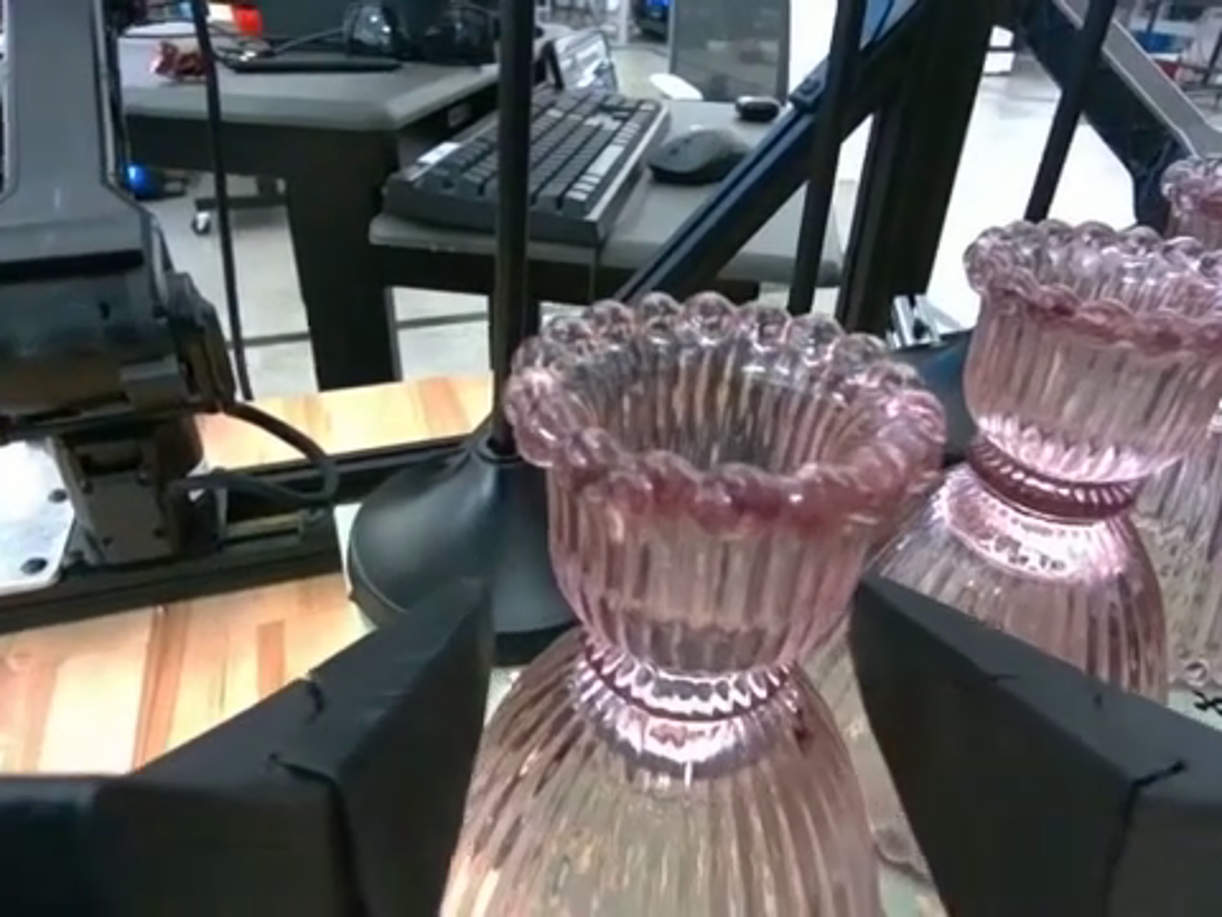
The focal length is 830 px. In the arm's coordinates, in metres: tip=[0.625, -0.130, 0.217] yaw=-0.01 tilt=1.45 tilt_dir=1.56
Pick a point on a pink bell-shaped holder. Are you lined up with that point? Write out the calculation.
Pink bell-shaped holder: pixel (691, 571)
Spot straight below the gripper: (676, 610)
Error right in the image ~ -0.003 m
Error up in the image ~ -0.030 m (as if seen from straight overhead; perspective puts the point's pixel above the landing spot)
Image right, in the arm's axes = (cos(yaw), sin(yaw)) = (cos(-0.01), sin(-0.01)) = (1.000, -0.010)
Image up, in the arm's axes = (-sin(yaw), cos(yaw)) = (0.010, 1.000)
Move = error right * image right + error up * image up = -0.003 * (1.000, -0.010) + (-0.030) * (0.010, 1.000) = (-0.003, -0.030) m
New position = tip + move = (0.625, -0.130) + (-0.003, -0.030) = (0.622, -0.160) m
Length of the move = sqrt((-0.003)**2 + (-0.030)**2) = 0.030 m
Lined up (within 0.02 m)? 0.030 >= 0.02, so no
